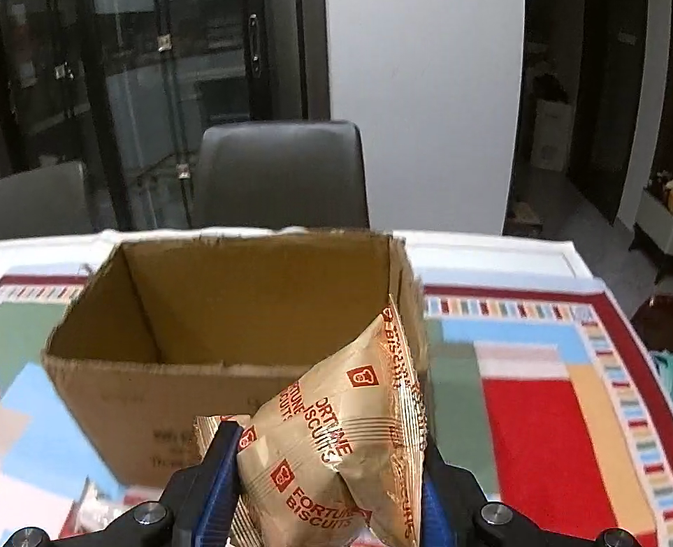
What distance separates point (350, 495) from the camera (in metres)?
0.08

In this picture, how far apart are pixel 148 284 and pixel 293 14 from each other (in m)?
1.19

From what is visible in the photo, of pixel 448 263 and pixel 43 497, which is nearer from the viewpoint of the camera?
pixel 43 497

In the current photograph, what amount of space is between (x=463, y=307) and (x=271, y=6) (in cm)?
119.1

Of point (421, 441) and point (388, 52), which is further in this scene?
point (388, 52)

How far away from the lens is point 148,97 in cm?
139.8

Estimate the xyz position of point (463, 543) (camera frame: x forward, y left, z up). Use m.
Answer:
(0.063, -0.023, -0.047)

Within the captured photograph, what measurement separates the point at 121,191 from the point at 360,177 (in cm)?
119.1

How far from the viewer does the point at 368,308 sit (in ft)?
1.18

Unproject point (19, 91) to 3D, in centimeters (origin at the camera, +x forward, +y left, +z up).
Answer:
(141.2, 138.2, 85.5)

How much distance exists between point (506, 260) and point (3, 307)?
2.500 feet

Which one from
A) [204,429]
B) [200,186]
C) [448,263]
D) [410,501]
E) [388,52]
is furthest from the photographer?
[388,52]

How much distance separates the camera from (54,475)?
29.1 centimetres

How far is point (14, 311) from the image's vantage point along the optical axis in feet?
1.67

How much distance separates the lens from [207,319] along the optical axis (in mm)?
367

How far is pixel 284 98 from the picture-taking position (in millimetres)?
1361

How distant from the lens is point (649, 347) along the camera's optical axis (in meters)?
0.59

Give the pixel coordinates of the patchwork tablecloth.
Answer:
(539, 436)
